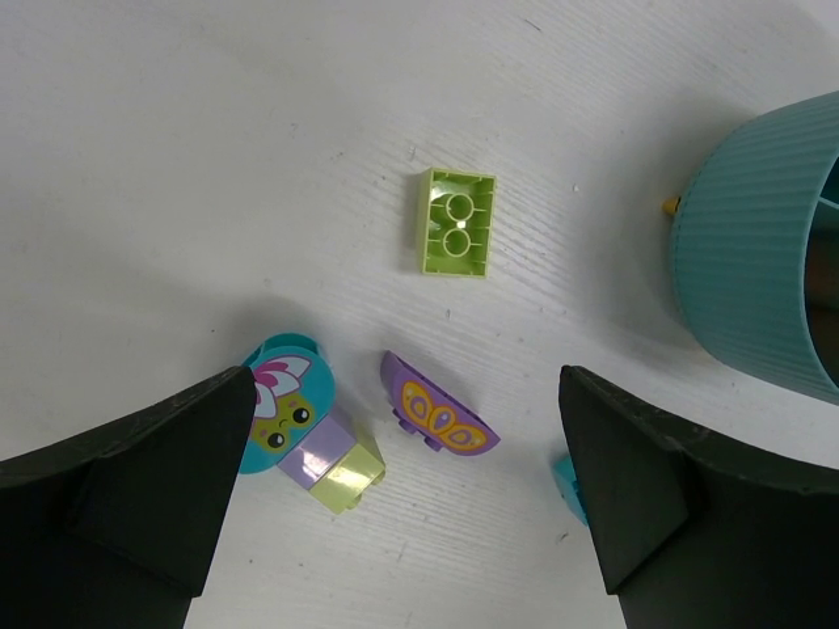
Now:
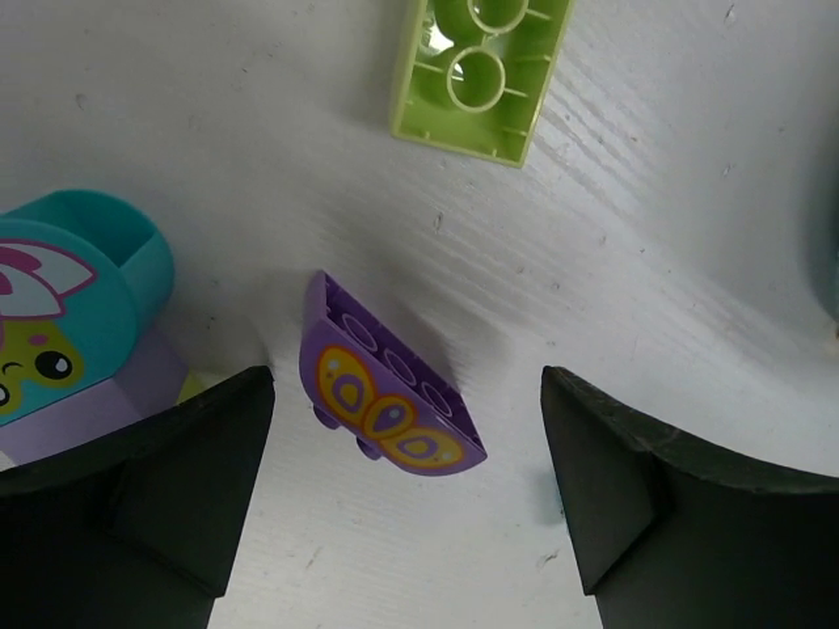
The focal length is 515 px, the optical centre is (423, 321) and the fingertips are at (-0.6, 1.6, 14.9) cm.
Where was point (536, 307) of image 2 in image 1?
[512, 354]
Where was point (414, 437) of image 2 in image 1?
[457, 430]
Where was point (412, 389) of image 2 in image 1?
[452, 402]
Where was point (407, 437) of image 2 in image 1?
[453, 431]
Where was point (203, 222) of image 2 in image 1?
[330, 334]
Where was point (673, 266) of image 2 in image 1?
[585, 318]
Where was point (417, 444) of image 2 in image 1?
[460, 435]
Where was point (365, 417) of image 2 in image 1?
[429, 421]
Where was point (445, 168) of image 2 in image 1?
[447, 286]
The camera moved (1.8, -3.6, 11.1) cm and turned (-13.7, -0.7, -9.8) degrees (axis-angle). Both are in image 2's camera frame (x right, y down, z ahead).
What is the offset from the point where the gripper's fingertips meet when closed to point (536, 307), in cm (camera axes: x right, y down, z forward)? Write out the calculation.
In image 1: (512, 354)
Lens distortion: small
Corrected for the turn = (512, 354) rotated by (13.7, 0.7, 9.8) degrees = (523, 246)
Shift in y = 246 − 307 = -61 px
Pixels from centre = 246 − 321 = -75 px
Depth = (focal length × move down − pixels from centre × move ahead) / shift = (515 × (-3.6) − (-75) × 11.1) / (-61) = (-1854 − (-832.5)) / (-61) = -1021.5 / (-61) = 16.7 cm
Right of the camera = (x − centre x) × depth / focal length = (536 − 423) × 16.7 / 515 = 3.7 cm
Down from the camera = (y − centre y) × depth / focal length = (307 − 321) × 16.7 / 515 = -0.5 cm
Offset = (right, down, depth) − fingertips = (3.7, -0.5, 16.7) − (-0.6, 1.6, 14.9) = (4.3, -2.1, 1.8) cm
Is that point where the fingertips would close? no
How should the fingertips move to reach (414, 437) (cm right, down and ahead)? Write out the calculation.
In image 1: (457, 430)
Lens distortion: small
Corrected for the turn = (457, 430) rotated by (13.7, 0.7, 9.8) degrees = (454, 310)
Shift in y = 310 − 437 = -127 px
Pixels from centre = 310 − 321 = -11 px
Depth = (focal length × move down − pixels from centre × move ahead) / shift = (515 × (-3.6) − (-11) × 11.1) / (-127) = (-1854 − (-122.1)) / (-127) = -1731.9 / (-127) = 13.6 cm
Right of the camera = (x − centre x) × depth / focal length = (414 − 423) × 13.6 / 515 = -0.2 cm
Down from the camera = (y − centre y) × depth / focal length = (437 − 321) × 13.6 / 515 = 3.1 cm
Offset = (right, down, depth) − fingertips = (-0.2, 3.1, 13.6) − (-0.6, 1.6, 14.9) = (0.4, 1.5, -1.3) cm
Is that point where the fingertips would close? yes
